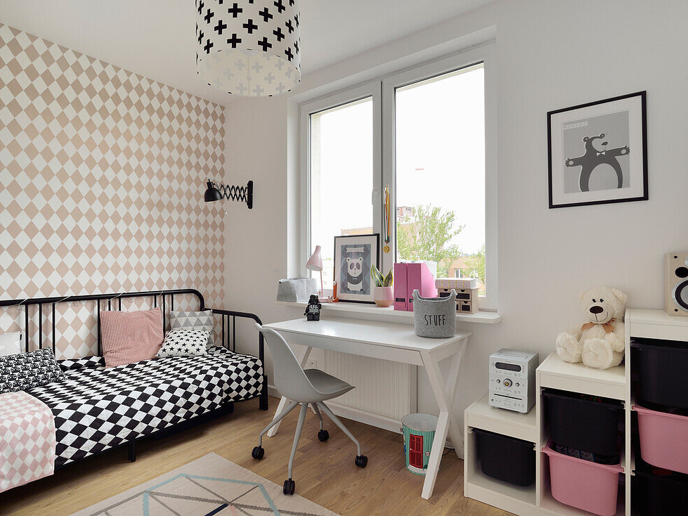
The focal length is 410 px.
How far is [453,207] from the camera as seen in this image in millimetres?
2661

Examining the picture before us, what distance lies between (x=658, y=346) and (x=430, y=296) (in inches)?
46.6

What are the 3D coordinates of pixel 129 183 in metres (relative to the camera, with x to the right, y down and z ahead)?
(-1.71, -0.59, 3.25)

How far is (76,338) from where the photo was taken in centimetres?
293

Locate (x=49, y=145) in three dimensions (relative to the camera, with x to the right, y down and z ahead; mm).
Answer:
(-2026, -776, 2802)

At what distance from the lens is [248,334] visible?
3.68 metres

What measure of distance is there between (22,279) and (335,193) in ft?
7.34

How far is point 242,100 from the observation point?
377cm

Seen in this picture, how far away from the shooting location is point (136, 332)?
3.08m

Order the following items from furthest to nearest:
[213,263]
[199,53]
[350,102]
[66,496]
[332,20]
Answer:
[213,263]
[350,102]
[332,20]
[66,496]
[199,53]

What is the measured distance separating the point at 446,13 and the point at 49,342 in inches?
132

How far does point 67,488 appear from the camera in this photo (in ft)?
6.83

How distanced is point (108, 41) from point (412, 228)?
8.01ft

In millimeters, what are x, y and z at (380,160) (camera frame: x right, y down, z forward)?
(261, -698, 2942)

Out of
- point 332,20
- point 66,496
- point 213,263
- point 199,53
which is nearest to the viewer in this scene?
point 199,53

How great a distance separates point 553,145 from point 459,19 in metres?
0.99

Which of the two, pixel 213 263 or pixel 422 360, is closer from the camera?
pixel 422 360

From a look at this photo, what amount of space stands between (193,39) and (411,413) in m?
2.87

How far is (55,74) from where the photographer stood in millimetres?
2830

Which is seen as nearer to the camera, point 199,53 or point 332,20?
point 199,53

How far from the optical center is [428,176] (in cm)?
277

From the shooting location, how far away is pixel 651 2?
192 cm

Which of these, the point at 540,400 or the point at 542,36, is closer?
the point at 540,400
